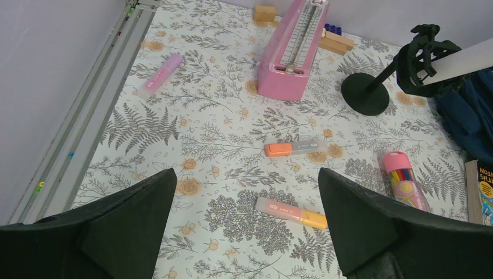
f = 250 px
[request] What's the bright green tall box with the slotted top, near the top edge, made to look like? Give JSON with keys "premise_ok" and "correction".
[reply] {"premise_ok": false, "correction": "the tall box near the top edge is pink, not green"}
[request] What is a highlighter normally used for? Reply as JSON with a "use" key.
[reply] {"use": "marking text in a bright colour so it stands out"}
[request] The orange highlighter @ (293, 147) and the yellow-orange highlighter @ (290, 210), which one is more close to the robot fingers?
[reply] the yellow-orange highlighter
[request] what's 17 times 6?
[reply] 17 times 6 is 102.
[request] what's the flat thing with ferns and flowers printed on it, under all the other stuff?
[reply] It's a white patterned covering on the work surface, like a tablecloth.
